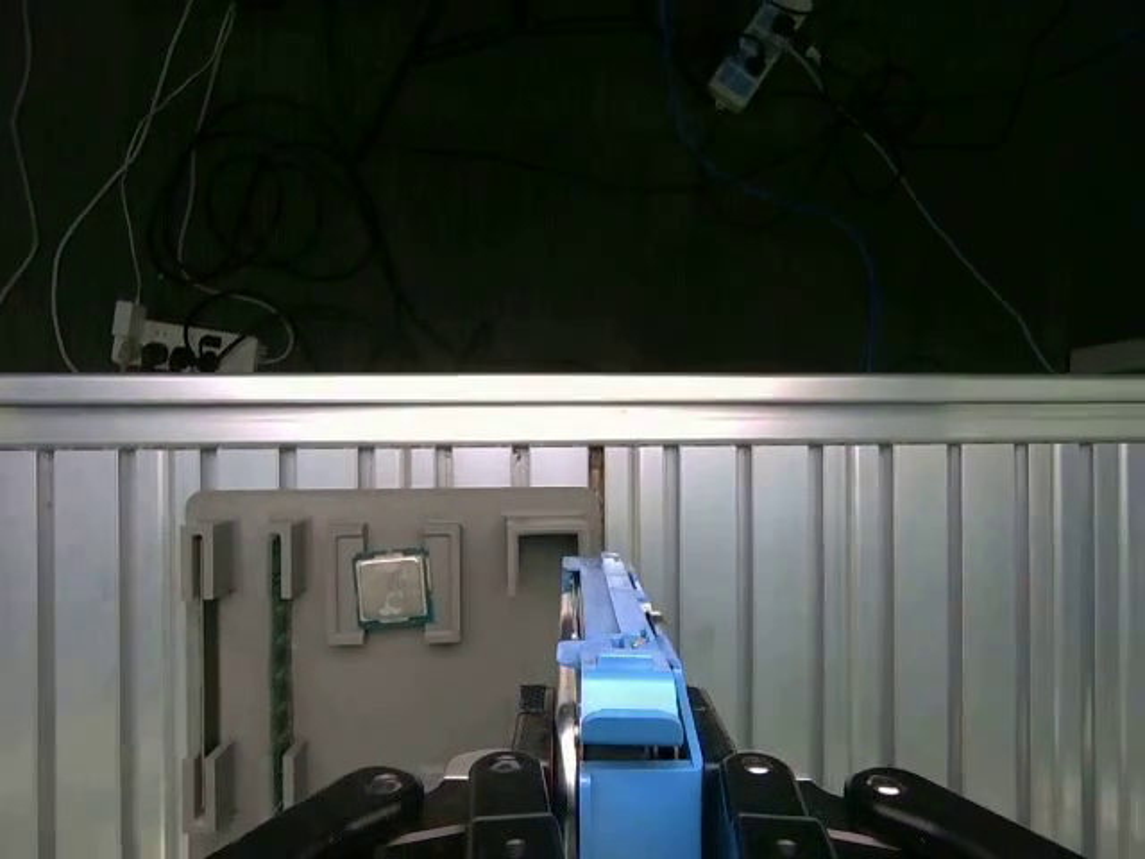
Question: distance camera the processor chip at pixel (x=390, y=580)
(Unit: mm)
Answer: 346 millimeters

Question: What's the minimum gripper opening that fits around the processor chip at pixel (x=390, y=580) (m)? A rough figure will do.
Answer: 0.04 meters

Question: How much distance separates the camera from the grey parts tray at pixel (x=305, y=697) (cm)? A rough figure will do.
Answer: 35 centimeters

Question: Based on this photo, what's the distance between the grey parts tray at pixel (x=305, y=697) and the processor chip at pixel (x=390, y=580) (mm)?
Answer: 77 millimeters

